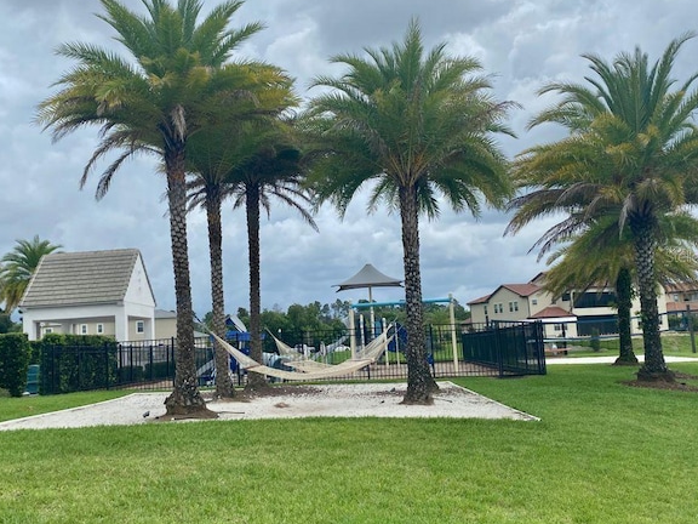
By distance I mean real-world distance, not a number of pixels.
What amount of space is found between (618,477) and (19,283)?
3787 centimetres

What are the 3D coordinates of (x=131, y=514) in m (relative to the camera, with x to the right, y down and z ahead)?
(-1.71, 1.98, 4.91)

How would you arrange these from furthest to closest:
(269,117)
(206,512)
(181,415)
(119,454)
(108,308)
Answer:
(108,308)
(269,117)
(181,415)
(119,454)
(206,512)

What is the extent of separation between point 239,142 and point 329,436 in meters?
7.28

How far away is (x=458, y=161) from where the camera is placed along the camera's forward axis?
13277 mm

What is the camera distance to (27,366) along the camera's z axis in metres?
17.1

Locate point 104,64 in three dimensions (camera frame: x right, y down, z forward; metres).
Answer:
(-4.22, -3.40, 10.72)

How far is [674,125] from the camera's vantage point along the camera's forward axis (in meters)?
14.4

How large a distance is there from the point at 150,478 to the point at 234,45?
8.90m

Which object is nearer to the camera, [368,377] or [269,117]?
[269,117]

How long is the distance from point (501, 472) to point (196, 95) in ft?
26.6

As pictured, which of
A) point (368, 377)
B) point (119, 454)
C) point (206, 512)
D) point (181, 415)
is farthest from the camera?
point (368, 377)

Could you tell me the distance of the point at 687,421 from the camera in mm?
9619

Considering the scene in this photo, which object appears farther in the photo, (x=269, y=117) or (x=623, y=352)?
(x=623, y=352)

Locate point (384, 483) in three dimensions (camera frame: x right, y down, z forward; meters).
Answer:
(0.33, 2.03, 5.73)

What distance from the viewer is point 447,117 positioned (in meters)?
12.0

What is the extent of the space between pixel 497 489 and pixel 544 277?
63.9 ft

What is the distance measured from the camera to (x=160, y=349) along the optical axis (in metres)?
22.6

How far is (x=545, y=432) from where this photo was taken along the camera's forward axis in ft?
27.2

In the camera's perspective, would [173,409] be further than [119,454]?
Yes

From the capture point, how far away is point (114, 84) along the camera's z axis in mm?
9910

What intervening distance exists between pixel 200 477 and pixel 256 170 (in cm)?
1007

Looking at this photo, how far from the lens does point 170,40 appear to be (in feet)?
37.5
